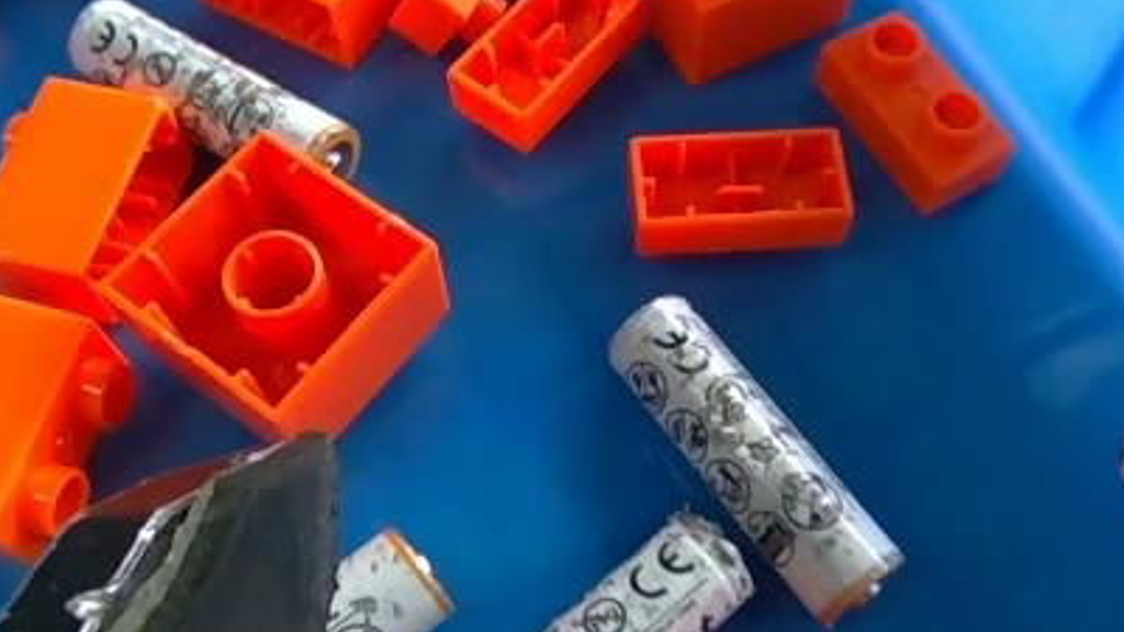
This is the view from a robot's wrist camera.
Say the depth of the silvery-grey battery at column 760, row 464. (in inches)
Somewhere near 5.5 in.

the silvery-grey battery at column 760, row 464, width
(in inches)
roughly 0.5 in

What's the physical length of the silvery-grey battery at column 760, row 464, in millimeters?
It's 46 mm long.

